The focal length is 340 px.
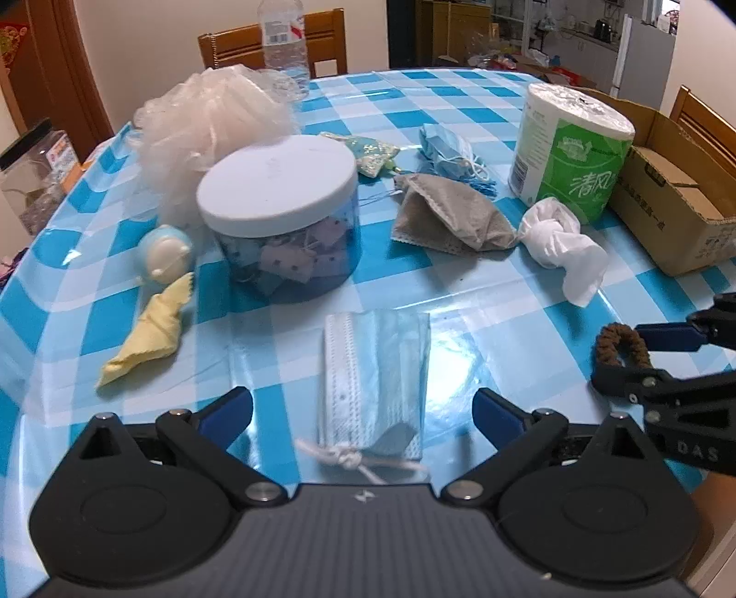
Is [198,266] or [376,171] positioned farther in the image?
[376,171]

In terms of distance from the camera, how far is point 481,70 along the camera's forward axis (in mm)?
578

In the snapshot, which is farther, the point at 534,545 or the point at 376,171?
the point at 376,171

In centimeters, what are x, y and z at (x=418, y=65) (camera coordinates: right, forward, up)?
(61.3, 315.6, 278.0)

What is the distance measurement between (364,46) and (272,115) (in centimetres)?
202.3

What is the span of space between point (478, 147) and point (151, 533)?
40.3cm

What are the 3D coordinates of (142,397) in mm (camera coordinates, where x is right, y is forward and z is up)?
(-139, 176, -55)

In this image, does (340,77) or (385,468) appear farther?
(340,77)

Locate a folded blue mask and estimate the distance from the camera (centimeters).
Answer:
(374, 387), 14.3 centimeters

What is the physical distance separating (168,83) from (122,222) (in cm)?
187.7

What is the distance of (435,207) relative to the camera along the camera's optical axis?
20.6 cm

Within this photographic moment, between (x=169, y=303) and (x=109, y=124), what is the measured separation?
2.173 meters

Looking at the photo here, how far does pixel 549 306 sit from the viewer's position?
8.06 inches

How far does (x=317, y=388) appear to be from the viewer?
17.9 centimetres

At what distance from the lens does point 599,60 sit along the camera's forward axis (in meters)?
2.580

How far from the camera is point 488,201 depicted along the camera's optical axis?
23.0cm

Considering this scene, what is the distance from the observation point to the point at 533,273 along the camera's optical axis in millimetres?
223

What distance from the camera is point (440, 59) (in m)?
2.949
